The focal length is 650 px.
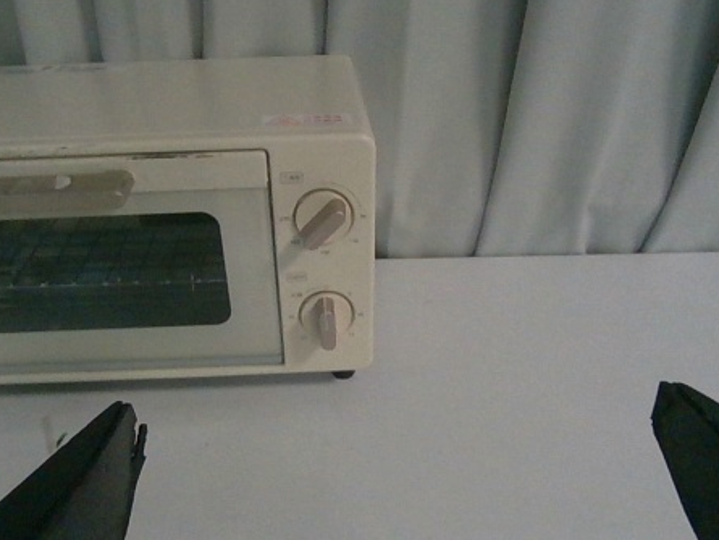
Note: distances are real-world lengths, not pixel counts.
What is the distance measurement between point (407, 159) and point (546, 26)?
0.16 m

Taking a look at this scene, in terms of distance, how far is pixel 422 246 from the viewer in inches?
25.50

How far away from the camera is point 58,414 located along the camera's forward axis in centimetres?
45.3

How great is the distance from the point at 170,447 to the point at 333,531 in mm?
129

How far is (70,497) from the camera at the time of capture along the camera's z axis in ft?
0.25

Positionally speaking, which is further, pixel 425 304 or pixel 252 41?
pixel 425 304

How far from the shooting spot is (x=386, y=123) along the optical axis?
0.56 m

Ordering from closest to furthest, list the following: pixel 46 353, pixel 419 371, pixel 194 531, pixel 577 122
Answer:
pixel 194 531, pixel 46 353, pixel 419 371, pixel 577 122

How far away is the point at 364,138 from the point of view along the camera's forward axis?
0.37m

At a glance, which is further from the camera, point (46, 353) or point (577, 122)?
point (577, 122)

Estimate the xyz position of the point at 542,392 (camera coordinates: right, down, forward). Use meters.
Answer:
(0.135, 0.091, 0.489)

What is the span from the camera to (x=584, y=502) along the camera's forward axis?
15.93 inches

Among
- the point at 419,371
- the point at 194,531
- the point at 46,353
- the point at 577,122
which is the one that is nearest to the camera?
the point at 194,531

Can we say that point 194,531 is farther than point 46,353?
No

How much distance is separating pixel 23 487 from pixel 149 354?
38.1cm

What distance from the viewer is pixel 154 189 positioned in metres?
0.37

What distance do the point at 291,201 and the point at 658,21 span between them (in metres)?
0.35

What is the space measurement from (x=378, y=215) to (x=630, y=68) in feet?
0.81

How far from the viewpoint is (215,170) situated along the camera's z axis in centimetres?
36.8

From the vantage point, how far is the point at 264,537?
0.38 metres

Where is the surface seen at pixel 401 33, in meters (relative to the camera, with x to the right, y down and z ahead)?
(0.033, -0.191, 0.520)

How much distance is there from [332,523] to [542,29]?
0.40 m

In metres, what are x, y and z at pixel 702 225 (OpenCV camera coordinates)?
(0.333, -0.044, 0.646)
